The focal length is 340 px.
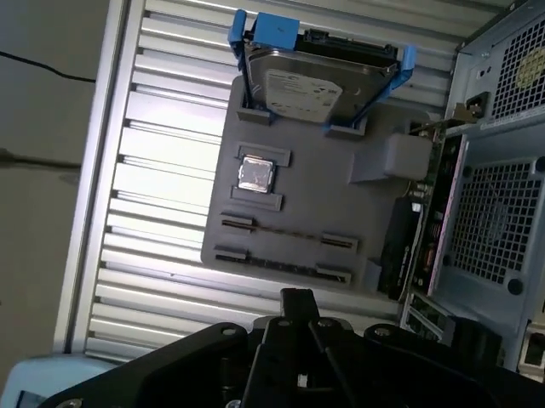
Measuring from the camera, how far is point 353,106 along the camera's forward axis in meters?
0.282

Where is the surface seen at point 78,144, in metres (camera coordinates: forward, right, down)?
(1.130, -0.658, -0.217)

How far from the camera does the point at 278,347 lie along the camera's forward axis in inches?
3.78

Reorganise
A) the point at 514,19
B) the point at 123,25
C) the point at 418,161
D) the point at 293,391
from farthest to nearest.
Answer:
the point at 123,25 > the point at 514,19 > the point at 418,161 > the point at 293,391

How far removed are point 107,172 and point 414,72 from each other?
352 millimetres

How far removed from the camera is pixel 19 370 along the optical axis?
336 mm

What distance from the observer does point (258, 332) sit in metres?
0.115

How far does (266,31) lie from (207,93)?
173 mm

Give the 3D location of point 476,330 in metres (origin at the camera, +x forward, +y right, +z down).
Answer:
(0.231, 0.141, 0.085)

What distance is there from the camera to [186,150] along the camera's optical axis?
0.365 m

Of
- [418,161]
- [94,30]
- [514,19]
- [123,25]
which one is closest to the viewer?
[418,161]

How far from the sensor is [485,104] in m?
0.312

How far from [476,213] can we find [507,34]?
0.168 metres

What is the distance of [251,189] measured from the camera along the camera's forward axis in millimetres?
349

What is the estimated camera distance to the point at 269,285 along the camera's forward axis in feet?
1.223

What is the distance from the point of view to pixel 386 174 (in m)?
0.234

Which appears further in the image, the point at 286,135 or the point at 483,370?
the point at 286,135

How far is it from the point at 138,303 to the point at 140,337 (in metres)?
0.040

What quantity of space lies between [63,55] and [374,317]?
4.166 feet

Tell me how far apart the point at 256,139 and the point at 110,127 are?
0.525 ft

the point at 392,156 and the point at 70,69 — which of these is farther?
the point at 70,69

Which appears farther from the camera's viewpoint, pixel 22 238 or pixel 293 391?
pixel 22 238

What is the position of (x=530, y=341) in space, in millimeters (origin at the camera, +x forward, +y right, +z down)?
(203, 158, 82)
